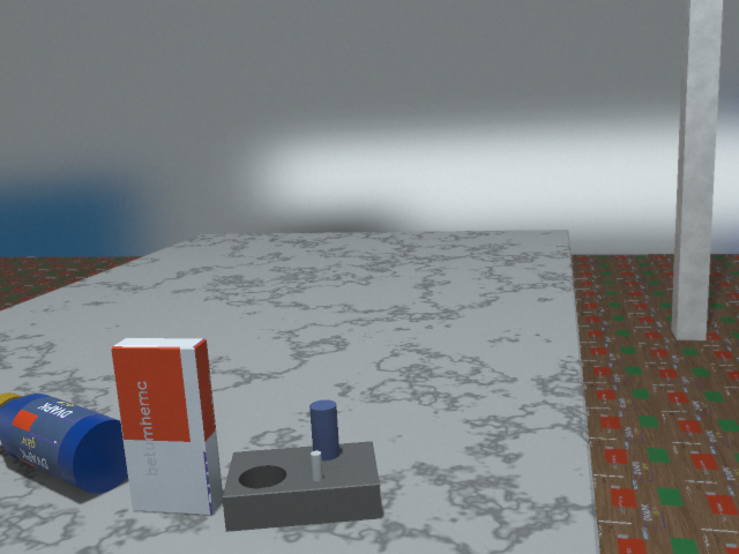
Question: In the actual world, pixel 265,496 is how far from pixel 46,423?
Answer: About 5.9 in.

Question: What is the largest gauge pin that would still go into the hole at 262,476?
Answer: About 1.0 in.

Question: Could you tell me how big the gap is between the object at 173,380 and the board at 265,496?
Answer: About 0.2 in.

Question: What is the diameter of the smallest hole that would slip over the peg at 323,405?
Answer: About 0.6 in.

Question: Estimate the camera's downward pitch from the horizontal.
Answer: About 13 degrees.

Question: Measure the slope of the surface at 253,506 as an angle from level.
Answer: About 90 degrees.

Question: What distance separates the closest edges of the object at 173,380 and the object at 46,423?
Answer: About 1.0 in.

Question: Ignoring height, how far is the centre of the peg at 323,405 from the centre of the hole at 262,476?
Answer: About 1.6 in.

